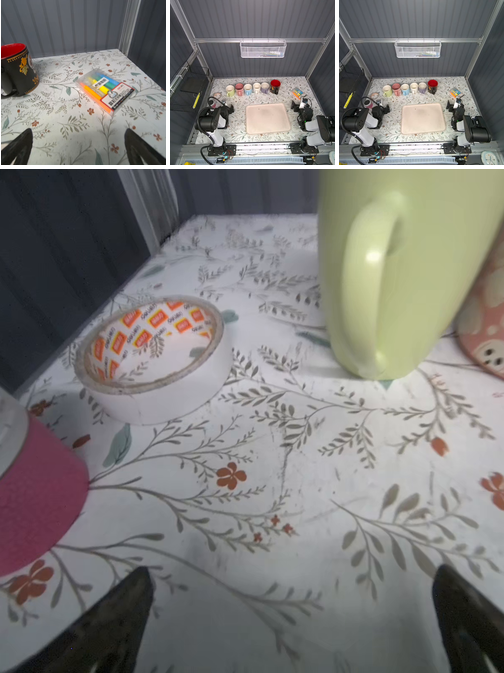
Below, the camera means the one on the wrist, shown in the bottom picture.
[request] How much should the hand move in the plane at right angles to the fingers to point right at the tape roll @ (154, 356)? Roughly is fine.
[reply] Jog 10 cm to the left and 4 cm up.
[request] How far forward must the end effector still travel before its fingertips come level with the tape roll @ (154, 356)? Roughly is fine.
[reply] Approximately 14 cm.
